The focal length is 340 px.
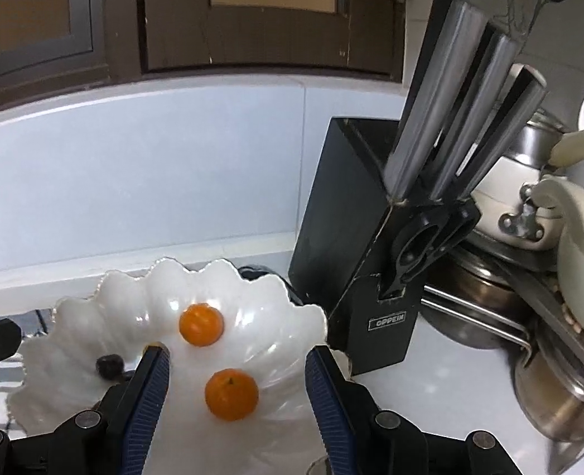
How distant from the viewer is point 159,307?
34.5 centimetres

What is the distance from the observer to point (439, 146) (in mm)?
212

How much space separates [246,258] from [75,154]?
24.1cm

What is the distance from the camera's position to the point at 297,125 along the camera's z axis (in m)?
0.382

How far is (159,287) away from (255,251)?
132 mm

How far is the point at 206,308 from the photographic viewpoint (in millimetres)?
333

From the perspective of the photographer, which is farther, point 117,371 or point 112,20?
point 112,20

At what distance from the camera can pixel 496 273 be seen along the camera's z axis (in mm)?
315

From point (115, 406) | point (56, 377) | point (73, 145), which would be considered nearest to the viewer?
point (115, 406)

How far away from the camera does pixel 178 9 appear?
322mm

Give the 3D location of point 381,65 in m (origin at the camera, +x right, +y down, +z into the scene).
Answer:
(0.136, -0.247, 0.443)

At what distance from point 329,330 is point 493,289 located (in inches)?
7.38

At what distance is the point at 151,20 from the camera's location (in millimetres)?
316

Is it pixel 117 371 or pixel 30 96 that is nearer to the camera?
pixel 117 371

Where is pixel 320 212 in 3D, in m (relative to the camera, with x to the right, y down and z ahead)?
(0.027, -0.023, 0.322)

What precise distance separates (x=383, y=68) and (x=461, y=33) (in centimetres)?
35.0

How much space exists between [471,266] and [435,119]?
0.711 ft

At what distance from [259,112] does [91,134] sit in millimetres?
182

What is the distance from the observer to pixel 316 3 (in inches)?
15.38

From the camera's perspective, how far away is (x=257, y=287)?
352 mm

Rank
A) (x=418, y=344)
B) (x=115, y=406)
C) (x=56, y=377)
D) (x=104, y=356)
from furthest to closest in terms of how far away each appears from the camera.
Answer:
(x=418, y=344), (x=104, y=356), (x=56, y=377), (x=115, y=406)

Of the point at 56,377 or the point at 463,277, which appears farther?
the point at 463,277

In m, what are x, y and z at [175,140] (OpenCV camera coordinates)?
(-0.121, -0.105, 0.342)
